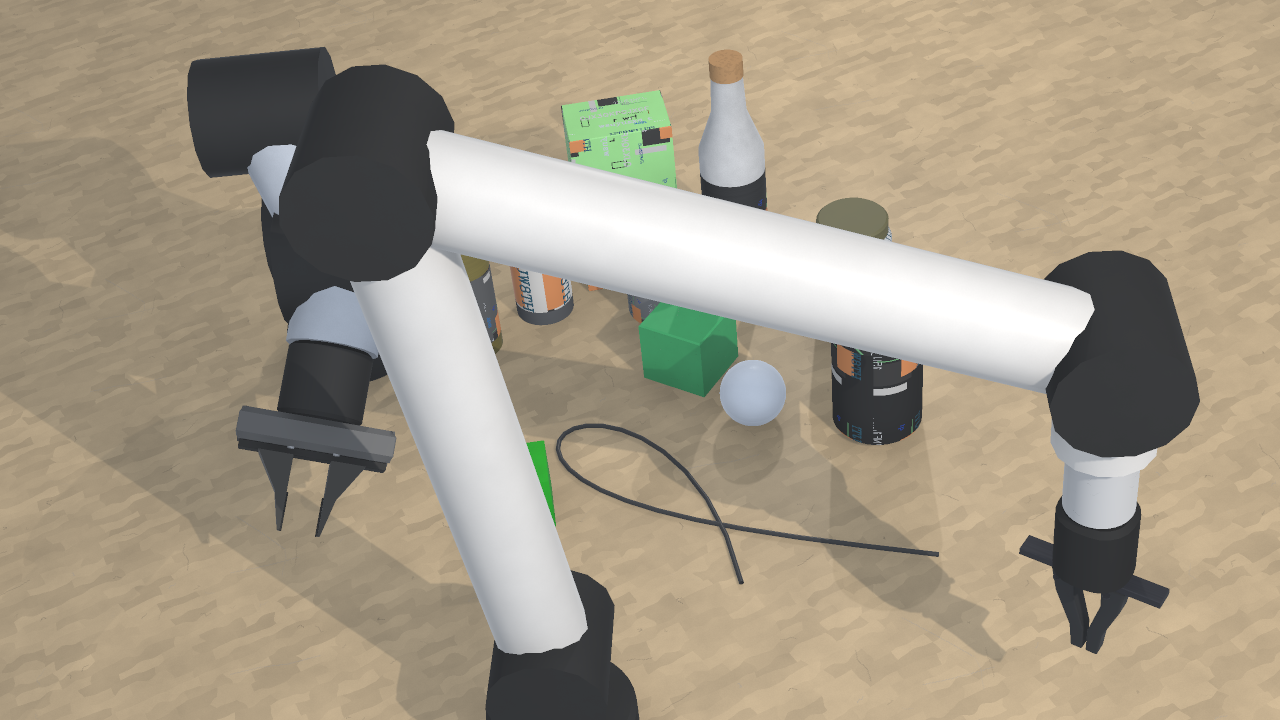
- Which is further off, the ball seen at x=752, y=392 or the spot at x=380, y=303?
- the ball seen at x=752, y=392
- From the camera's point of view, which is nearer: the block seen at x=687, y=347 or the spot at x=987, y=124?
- the block seen at x=687, y=347
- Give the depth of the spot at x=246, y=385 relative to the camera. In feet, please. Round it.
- 5 feet
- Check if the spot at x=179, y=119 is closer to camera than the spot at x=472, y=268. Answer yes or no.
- no
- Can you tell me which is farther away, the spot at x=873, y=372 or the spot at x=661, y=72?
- the spot at x=661, y=72
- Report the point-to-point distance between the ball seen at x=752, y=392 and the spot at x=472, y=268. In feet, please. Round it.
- 1 foot
